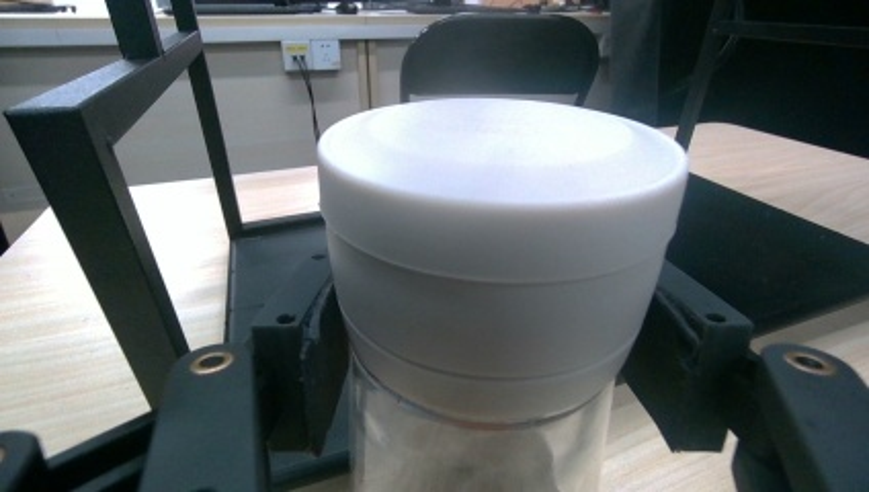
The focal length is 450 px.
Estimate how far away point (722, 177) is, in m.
0.538
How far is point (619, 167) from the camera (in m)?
0.064
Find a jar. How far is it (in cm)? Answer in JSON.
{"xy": [503, 236], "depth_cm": 5.5}
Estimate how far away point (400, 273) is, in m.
0.061
